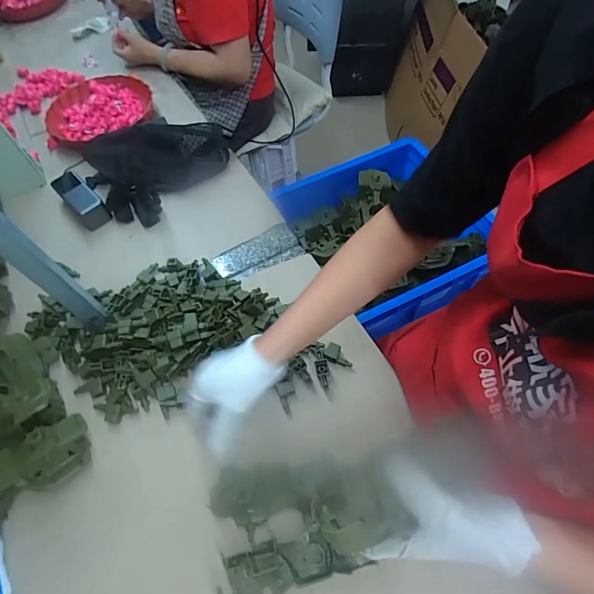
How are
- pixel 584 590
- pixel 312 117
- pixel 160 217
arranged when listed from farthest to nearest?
pixel 312 117, pixel 160 217, pixel 584 590

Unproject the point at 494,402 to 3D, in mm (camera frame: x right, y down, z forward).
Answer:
(173, 92, 343)

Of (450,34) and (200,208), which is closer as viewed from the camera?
(200,208)

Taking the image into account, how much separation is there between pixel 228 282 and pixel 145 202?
0.874 ft

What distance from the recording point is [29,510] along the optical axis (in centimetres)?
51.6

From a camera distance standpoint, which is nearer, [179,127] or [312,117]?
[179,127]

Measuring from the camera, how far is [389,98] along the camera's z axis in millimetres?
2104

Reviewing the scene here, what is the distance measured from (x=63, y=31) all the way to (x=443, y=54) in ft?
4.168

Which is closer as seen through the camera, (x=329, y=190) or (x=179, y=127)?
(x=179, y=127)

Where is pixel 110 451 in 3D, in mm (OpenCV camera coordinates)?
(-273, 226, 573)

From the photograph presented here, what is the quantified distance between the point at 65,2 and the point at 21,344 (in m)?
1.325

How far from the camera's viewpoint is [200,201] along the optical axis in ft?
2.609

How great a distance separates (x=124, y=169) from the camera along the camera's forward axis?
785mm

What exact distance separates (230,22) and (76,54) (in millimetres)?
601

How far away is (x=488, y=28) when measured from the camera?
1.666 meters

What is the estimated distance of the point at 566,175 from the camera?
21.0 cm

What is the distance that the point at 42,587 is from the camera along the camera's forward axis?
19.35 inches

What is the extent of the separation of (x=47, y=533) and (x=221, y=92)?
3.432 ft

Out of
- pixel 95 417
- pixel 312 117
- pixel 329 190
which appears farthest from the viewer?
pixel 312 117

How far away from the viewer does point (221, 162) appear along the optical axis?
827mm

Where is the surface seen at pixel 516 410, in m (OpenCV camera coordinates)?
(0.167, 0.087, 0.299)

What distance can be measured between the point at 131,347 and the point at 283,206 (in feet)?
1.715

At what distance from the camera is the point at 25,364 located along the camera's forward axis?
0.579 meters
